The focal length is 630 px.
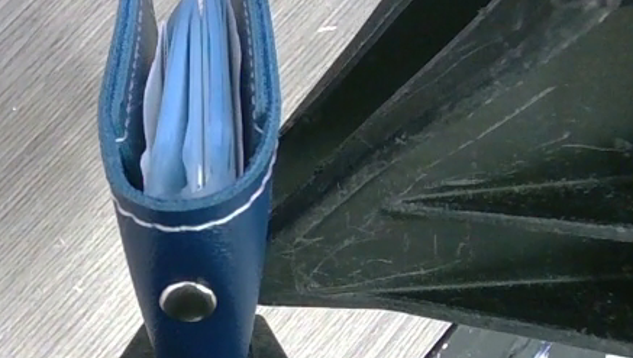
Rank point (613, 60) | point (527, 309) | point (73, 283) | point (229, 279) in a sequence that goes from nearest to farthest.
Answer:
point (229, 279) → point (613, 60) → point (527, 309) → point (73, 283)

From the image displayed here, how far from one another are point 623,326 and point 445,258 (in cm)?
3.0

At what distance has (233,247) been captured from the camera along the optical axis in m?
0.072

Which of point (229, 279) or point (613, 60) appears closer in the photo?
point (229, 279)

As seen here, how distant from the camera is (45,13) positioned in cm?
26.6

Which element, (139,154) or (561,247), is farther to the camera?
(561,247)

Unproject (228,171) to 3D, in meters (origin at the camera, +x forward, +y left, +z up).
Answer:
(0.075, 0.011, 0.001)

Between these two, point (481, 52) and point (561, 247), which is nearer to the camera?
point (481, 52)

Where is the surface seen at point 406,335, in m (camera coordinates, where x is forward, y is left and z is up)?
(0.363, -0.050, -0.090)

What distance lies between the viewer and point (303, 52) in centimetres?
32.7

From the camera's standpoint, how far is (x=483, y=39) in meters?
0.094

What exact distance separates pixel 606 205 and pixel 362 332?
0.260 meters

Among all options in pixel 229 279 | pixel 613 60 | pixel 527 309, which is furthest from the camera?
pixel 527 309

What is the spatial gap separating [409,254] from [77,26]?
8.47 inches

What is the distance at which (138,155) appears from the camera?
7.8cm

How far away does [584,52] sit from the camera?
0.095m

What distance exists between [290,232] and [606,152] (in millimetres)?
51

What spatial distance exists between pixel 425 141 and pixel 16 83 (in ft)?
0.721

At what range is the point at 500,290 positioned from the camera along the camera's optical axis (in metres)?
0.120

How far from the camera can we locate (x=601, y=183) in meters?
0.107

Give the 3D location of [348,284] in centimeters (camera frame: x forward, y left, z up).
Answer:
(12.1, -0.6, -2.0)

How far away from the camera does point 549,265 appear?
0.387ft

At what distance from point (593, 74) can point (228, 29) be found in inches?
2.10
